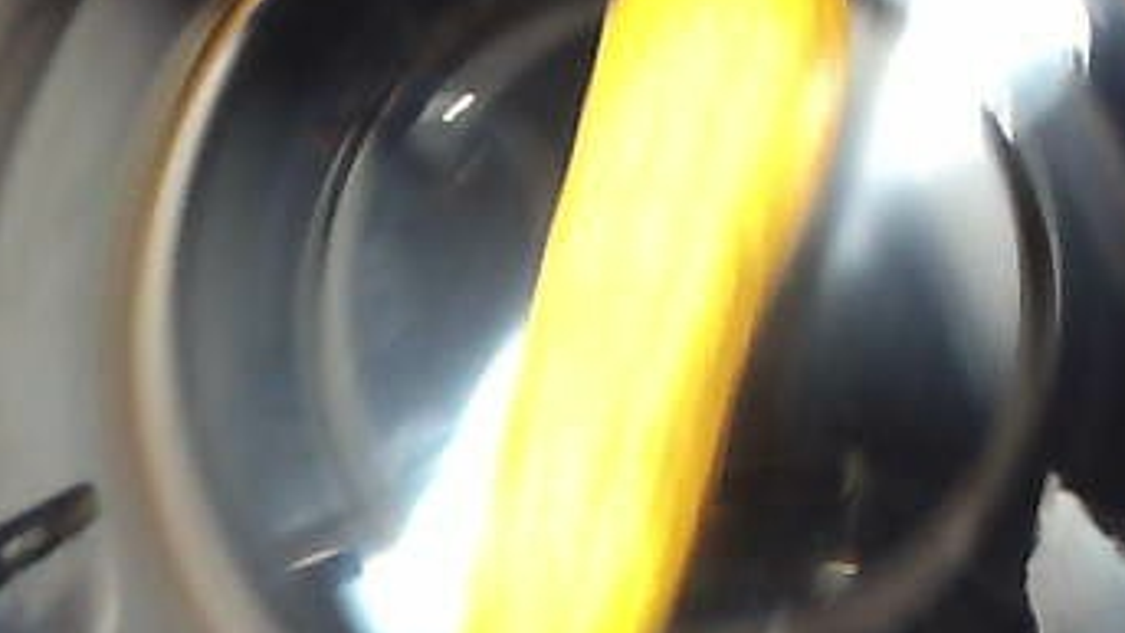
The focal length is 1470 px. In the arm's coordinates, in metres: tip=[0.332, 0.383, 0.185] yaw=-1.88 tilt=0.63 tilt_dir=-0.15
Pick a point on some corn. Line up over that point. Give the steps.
Corn: pixel (719, 77)
Going straight down, the gripper lands at: (632, 557)
Error right in the image ≈ 0.014 m
Error up in the image ≈ 0.072 m
Image right, in the arm's axes = (cos(yaw), sin(yaw)) = (cos(-1.88), sin(-1.88)) = (-0.304, -0.953)
Image up, in the arm's axes = (-sin(yaw), cos(yaw)) = (0.953, -0.304)
Move = error right × image right + error up × image up = 0.014 × (-0.304, -0.953) + 0.072 × (0.953, -0.304) = (0.064, -0.035) m
Goal = tip + move = (0.332, 0.383) + (0.064, -0.035) = (0.396, 0.348) m
Length of the move = √(0.064² + (-0.035)²) = 0.073 m
Lined up before moving (within 0.02 m)? 0.073 ≥ 0.02, so no
